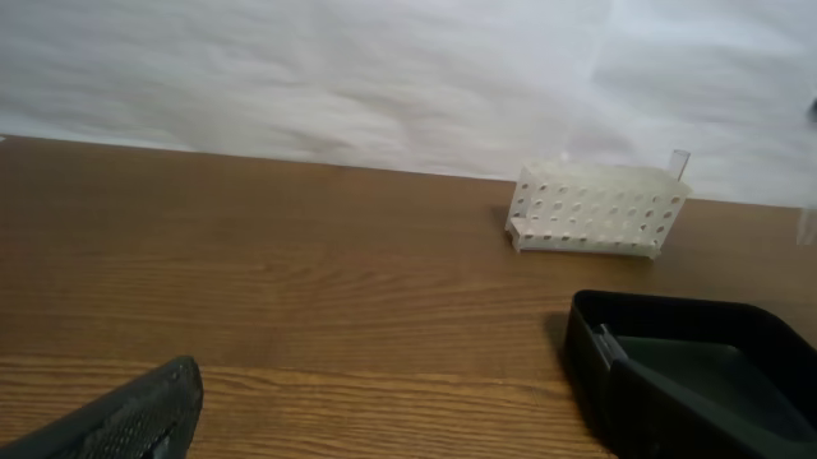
[INFO] the tray at column 715, row 318 side relative to gripper (left/right): right
[INFO] the tray at column 715, row 318 depth along approach from the fingertips (m): 0.22
